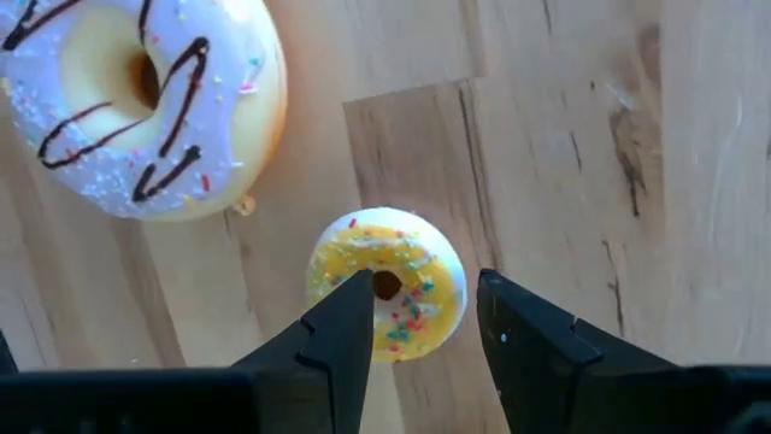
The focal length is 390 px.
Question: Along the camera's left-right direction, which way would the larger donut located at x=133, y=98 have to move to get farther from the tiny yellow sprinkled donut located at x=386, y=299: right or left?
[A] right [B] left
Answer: [B]

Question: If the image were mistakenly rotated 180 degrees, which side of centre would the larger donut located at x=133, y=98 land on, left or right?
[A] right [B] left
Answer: [A]

